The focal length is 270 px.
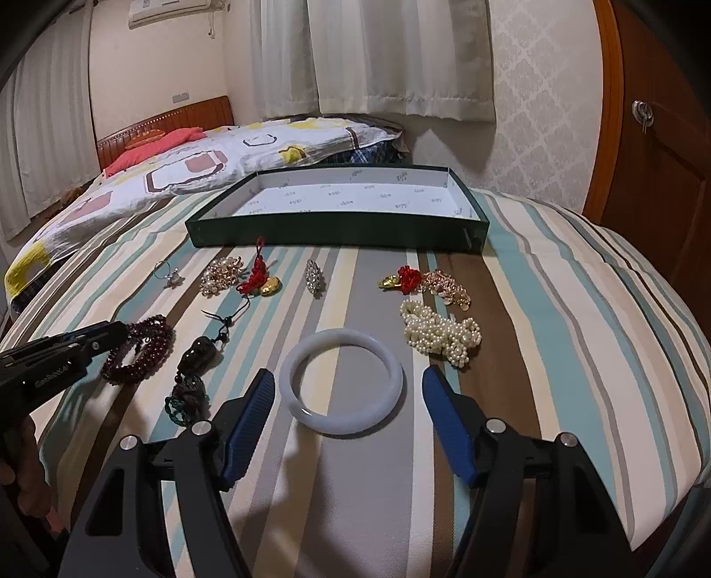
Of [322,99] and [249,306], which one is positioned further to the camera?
[322,99]

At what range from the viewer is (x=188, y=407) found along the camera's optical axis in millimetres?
127

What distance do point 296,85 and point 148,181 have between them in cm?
91.8

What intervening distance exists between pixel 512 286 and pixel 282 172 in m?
0.39

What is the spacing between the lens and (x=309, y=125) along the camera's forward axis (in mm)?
897

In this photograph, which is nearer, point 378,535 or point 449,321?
point 378,535

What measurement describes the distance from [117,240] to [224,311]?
37.8 cm

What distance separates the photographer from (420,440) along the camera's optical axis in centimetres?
12.0

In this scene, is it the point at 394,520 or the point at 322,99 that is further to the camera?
the point at 322,99

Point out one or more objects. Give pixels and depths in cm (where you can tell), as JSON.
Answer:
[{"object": "pearl bracelet", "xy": [441, 331]}, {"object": "green tray", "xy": [338, 214], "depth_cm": 23.8}, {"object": "white jade bangle", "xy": [344, 383]}, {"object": "dark pendant", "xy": [194, 369], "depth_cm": 15.4}]

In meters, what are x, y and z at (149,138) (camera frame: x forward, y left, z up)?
(1.438, 1.586, 1.337)

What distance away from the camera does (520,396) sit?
130mm

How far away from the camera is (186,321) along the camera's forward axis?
0.635 feet

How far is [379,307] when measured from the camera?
19.6 cm

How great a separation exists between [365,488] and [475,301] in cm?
15.6

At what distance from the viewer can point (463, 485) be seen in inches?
3.88

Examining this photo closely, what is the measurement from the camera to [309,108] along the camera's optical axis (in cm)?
112.2

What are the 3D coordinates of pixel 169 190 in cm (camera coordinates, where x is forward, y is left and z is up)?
(55.3, 46.0, 29.6)
